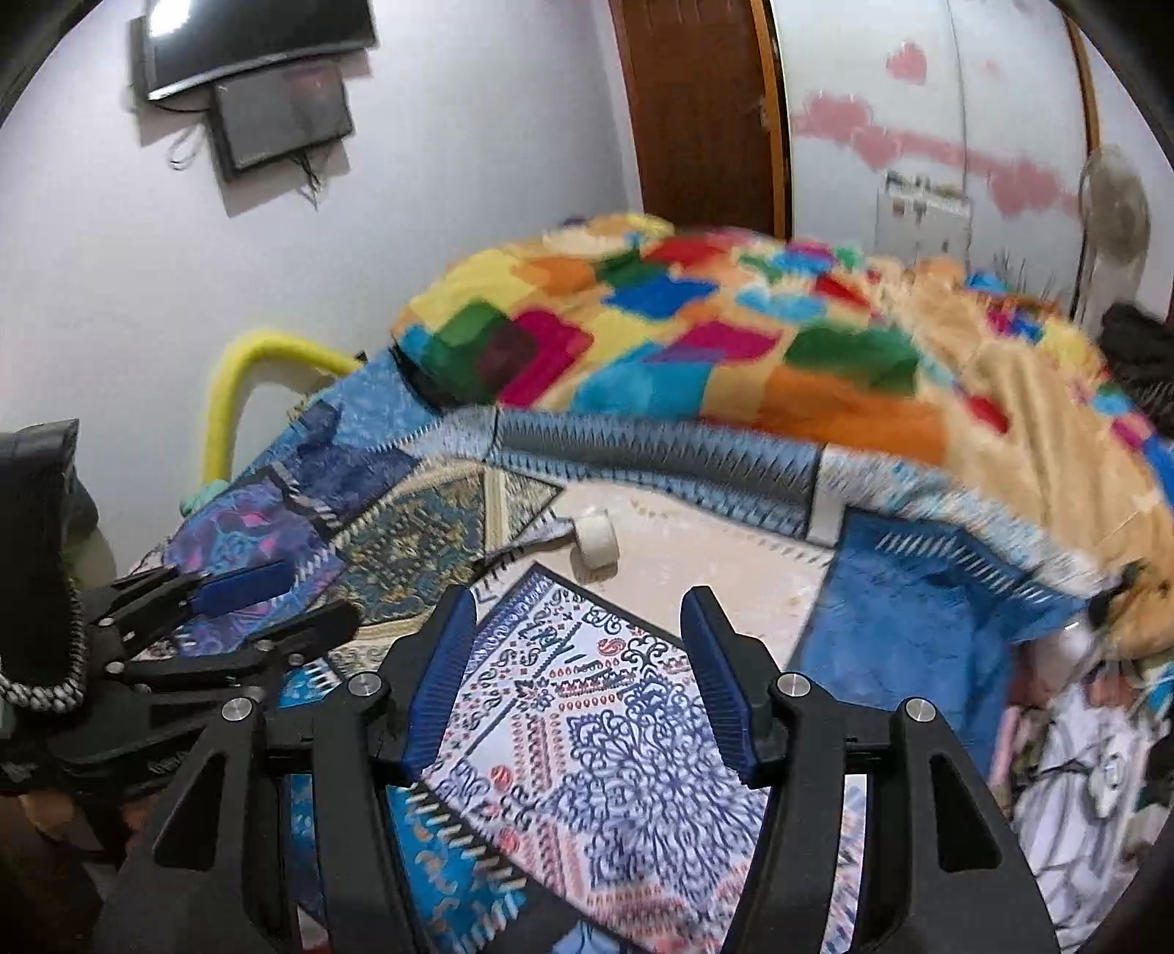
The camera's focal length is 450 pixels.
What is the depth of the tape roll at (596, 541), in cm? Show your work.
Physical size ≈ 3.8 cm
Edge pixels: (588, 512), (604, 566)
Apparent size = √((604 − 588)² + (566 − 512)²) = 56 px
Distance from the camera = focal length × physical size ÷ apparent size = 450 × 3.8 ÷ 56 = 30.5 cm
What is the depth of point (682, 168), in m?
2.051
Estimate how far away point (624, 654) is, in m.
0.266
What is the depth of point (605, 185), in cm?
211.0
